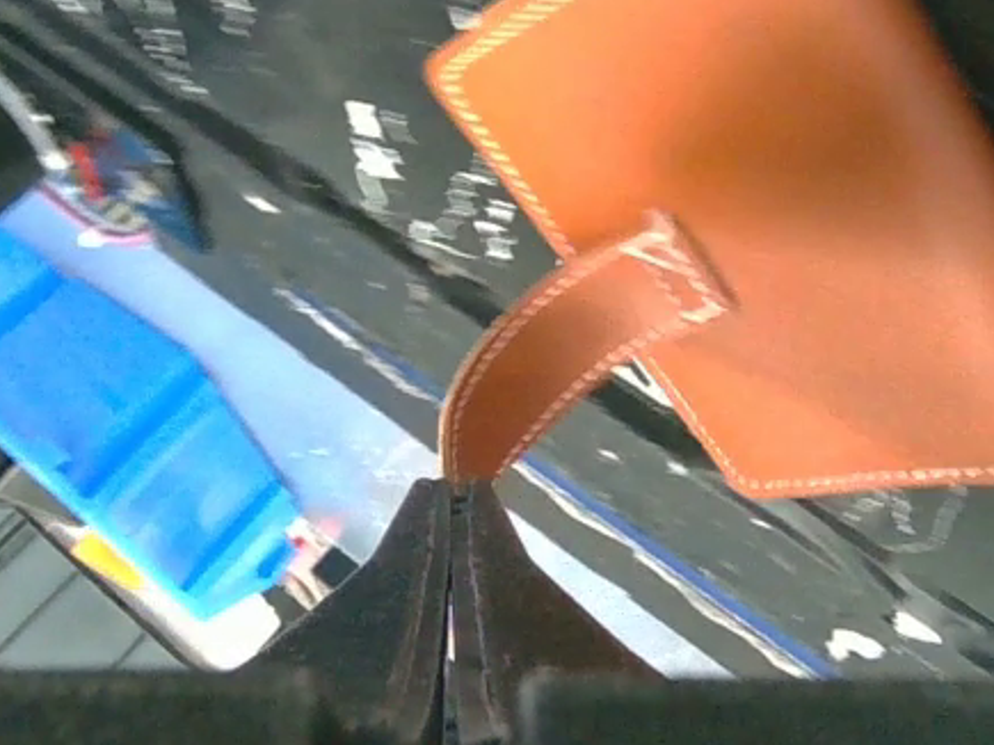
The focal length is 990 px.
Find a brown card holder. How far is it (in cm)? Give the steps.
Position in the image: (702, 94)
Opposite edges: (454, 388), (979, 125)
Apparent span = sqrt((979 - 454)^2 + (388 - 125)^2) = 587 px
Actual span ≈ 8.4 cm
Depth = focal length * actual span / apparent span = 990 * 8.4 / 587 = 14.2 cm
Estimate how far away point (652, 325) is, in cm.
17.7
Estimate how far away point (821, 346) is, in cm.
15.7
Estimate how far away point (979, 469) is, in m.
0.15
